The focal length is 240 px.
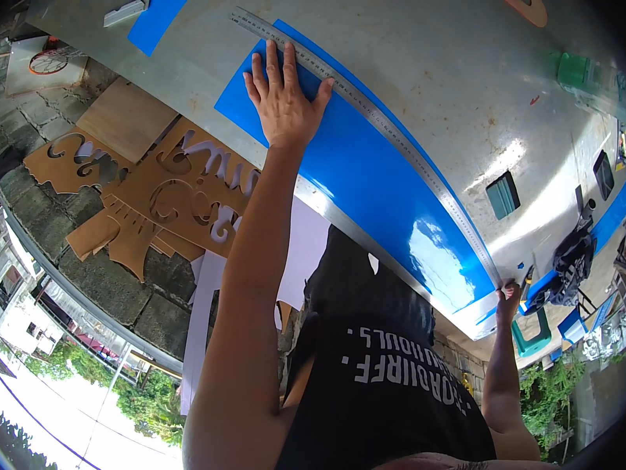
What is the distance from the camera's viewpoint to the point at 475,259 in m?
0.52

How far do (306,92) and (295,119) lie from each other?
0.05 m

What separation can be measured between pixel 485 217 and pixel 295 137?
16.97 inches

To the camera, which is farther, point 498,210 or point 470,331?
point 470,331

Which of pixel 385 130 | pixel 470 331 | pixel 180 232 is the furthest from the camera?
pixel 180 232

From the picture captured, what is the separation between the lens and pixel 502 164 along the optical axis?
348 mm

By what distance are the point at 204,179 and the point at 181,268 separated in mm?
476

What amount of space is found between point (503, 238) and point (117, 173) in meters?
1.48

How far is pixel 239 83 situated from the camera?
0.33m

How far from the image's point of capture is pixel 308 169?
433 mm

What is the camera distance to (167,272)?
84.2cm

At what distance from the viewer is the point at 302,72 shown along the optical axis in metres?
0.32

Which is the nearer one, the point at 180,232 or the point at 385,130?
the point at 385,130

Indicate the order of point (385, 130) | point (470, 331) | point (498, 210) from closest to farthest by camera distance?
point (385, 130) < point (498, 210) < point (470, 331)

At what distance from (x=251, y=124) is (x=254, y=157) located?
0.07 meters

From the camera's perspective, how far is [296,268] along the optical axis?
1.23m

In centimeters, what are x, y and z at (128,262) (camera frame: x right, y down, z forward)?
(-70.6, 10.8, 72.0)

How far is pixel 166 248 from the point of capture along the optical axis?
34.59 inches

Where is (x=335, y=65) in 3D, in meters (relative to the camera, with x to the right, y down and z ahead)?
(0.039, -0.262, 0.304)

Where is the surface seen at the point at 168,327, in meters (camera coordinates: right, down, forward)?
(-0.521, 0.339, 0.715)

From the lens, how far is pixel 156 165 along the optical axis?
3.183ft

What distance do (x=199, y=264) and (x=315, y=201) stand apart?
69.1 centimetres
